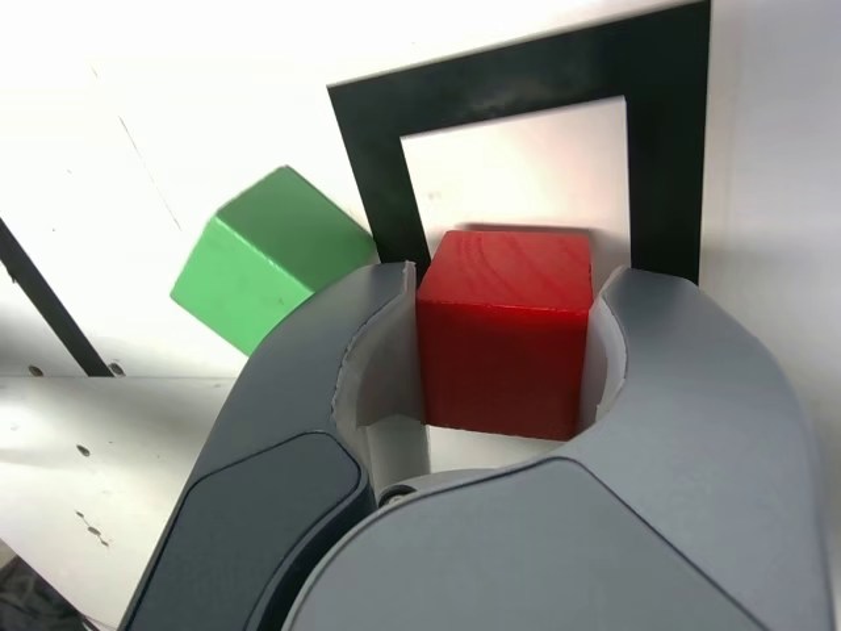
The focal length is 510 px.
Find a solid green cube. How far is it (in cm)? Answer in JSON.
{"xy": [279, 242], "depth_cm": 14.3}
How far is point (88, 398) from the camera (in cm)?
28.6
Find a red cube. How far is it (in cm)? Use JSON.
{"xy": [503, 296], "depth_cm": 11.6}
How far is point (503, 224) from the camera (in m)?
0.156
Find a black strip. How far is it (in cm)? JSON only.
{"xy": [19, 263], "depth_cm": 23.4}
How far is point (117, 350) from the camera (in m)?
0.251
